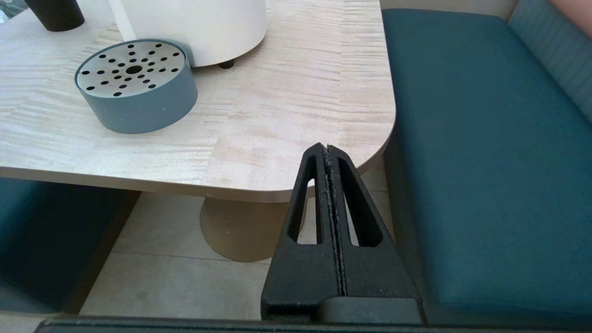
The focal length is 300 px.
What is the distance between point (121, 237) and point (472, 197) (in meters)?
1.05

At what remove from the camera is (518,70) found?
841mm

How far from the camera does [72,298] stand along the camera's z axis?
2.605 feet

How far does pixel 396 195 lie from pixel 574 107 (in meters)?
0.50

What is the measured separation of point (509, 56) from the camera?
0.89 m

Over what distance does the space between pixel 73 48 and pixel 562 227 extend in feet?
2.97

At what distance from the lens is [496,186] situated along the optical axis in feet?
1.98

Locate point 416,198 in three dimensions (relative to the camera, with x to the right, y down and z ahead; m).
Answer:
(0.250, 0.065, 0.625)

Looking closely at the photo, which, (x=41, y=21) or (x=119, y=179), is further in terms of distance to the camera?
(x=41, y=21)

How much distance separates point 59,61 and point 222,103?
0.990ft

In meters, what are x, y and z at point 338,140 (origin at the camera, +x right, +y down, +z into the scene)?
(0.042, -0.028, 0.306)

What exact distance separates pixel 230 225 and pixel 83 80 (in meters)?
0.79

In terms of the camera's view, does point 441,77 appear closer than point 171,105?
No

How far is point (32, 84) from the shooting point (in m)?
0.41

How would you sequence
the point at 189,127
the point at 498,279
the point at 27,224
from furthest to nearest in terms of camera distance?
the point at 27,224, the point at 498,279, the point at 189,127

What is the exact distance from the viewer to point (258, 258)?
93.2 cm

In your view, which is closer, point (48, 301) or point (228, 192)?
point (228, 192)

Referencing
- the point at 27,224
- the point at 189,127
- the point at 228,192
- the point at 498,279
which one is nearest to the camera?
the point at 228,192

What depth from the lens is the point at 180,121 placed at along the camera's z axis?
344mm

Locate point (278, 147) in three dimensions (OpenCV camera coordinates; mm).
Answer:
(-20, -20, 307)

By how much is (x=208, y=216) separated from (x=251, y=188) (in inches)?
33.85

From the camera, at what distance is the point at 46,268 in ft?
2.31

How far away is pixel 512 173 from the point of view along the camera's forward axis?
62.2 centimetres
